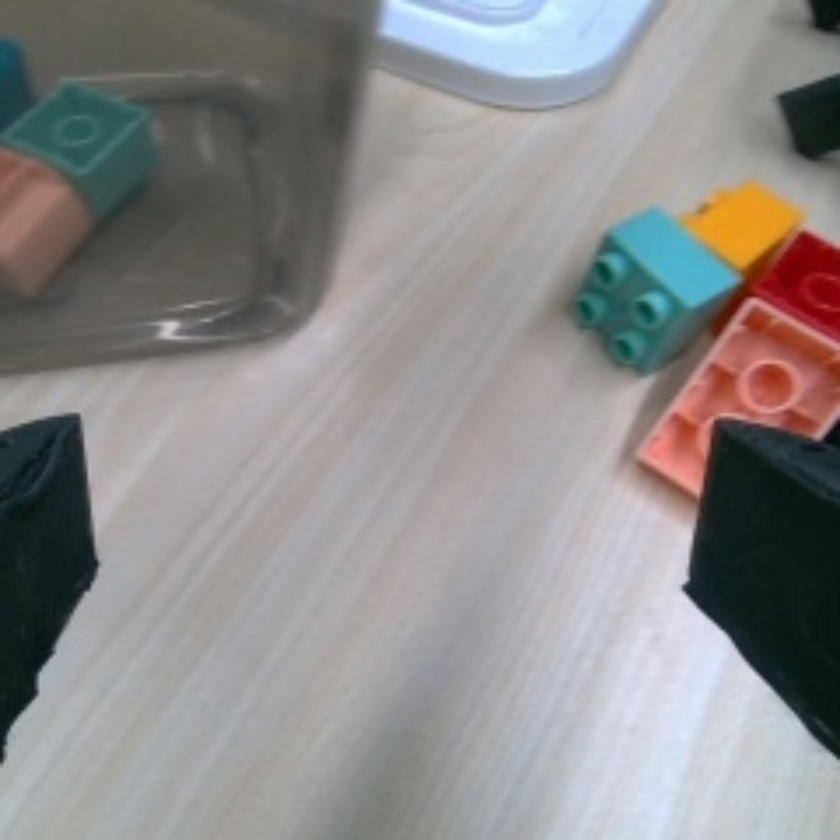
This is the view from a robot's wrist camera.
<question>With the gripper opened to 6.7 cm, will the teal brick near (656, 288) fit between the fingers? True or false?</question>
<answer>True.</answer>
